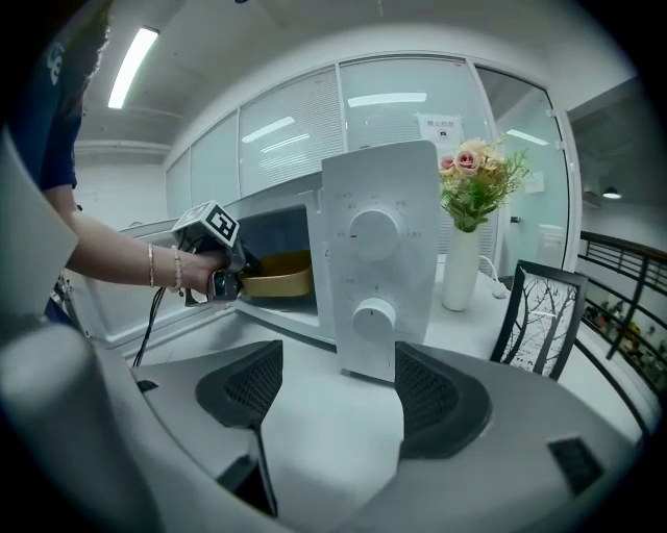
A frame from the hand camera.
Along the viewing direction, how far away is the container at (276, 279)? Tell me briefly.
The distance between the lens and the container at (276, 279) is 10.4 inches.

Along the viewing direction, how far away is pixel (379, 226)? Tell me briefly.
The distance between the lens and pixel (379, 226) is 4.1 inches.

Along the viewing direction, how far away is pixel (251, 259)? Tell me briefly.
The distance between the lens and pixel (251, 259) is 11.9 inches.

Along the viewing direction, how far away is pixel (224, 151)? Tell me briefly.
The distance between the lens and pixel (224, 151) is 50.7 inches.

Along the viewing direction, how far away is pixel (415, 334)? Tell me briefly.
The distance between the lens and pixel (415, 334) is 5.0 inches.

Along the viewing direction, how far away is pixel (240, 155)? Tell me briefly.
The distance between the lens and pixel (240, 155) is 49.0 inches.

